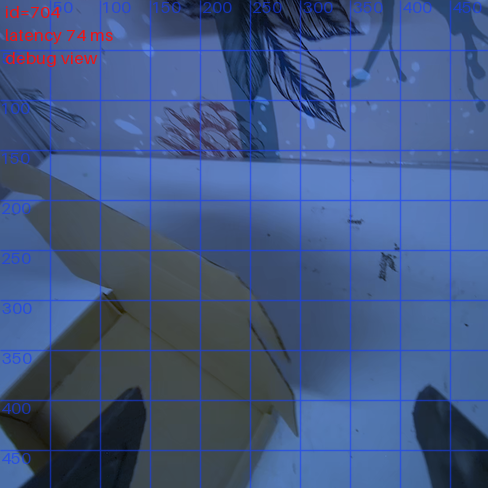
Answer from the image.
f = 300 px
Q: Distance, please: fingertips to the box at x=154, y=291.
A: Distance from the claw tips to the box at x=154, y=291 is estimated at 25 cm.
